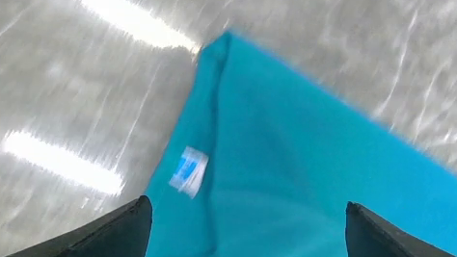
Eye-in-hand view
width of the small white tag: 20mm.
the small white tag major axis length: 32mm.
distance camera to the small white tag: 275mm.
